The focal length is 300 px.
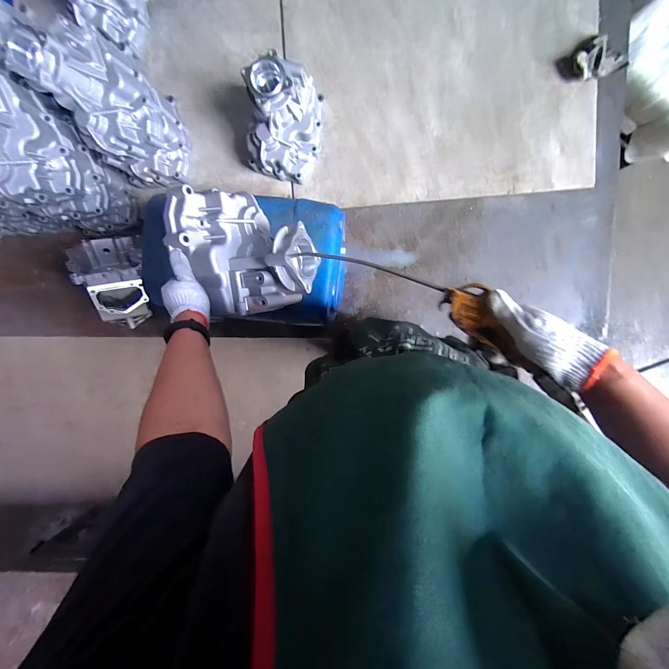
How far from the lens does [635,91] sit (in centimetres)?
71.7

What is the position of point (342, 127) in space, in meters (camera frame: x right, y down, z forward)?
(0.020, -0.538, 0.781)

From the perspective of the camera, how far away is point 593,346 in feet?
0.960

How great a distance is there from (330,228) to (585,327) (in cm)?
66.4

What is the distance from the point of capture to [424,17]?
0.711m

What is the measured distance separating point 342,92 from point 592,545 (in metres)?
0.953

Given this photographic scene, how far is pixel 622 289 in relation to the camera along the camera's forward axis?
949 millimetres

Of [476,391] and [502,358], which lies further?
[502,358]

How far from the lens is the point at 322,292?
64.7cm

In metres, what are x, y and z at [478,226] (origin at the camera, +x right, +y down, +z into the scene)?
(0.372, -0.279, 0.774)

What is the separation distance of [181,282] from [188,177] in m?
0.538

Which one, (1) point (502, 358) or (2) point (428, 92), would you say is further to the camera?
(2) point (428, 92)

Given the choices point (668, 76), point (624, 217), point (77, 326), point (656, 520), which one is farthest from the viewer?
point (77, 326)

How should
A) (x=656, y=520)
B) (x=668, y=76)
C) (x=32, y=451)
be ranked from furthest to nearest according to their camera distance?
(x=32, y=451) > (x=668, y=76) > (x=656, y=520)

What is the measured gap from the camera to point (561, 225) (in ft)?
2.356

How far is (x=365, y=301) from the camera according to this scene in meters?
0.855

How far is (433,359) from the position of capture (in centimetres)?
24.8

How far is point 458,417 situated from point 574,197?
0.800m

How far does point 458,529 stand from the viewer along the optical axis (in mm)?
140

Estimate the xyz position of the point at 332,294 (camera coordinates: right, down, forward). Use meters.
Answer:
(-0.005, -0.092, 0.681)

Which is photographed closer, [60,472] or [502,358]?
[502,358]

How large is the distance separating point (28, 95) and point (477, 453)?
3.257ft

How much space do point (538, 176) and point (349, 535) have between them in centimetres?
88.2
